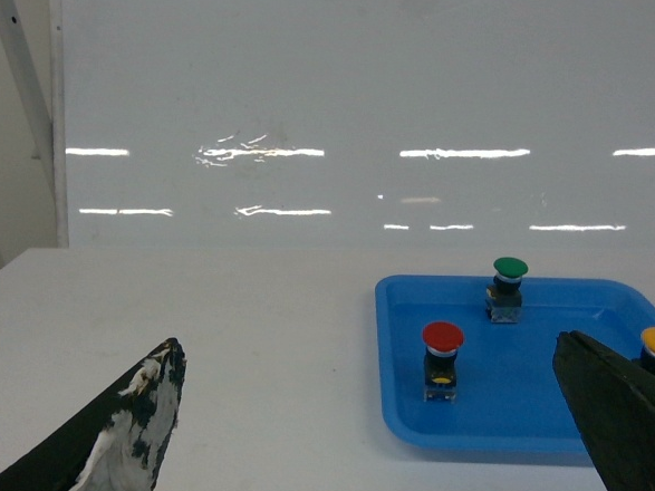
distance from camera to the red button seen at 442,338? Answer: About 40.9 cm.
distance from camera to the spot at 466,238? Answer: About 72.9 cm.
distance from camera to the spot at 434,28? Answer: About 69.4 cm.
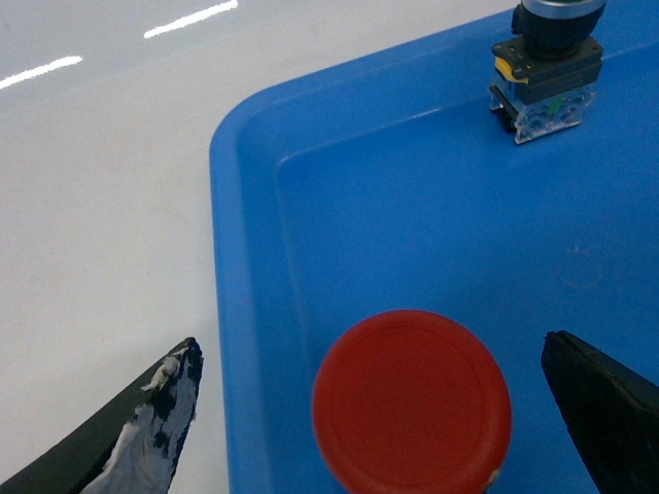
distance from camera to the red button seen at 412,404? Answer: About 7.9 cm.
distance from camera to the spot at 568,90? Answer: About 17.5 cm.
distance from camera to the spot at 76,417? Answer: About 17.6 cm.
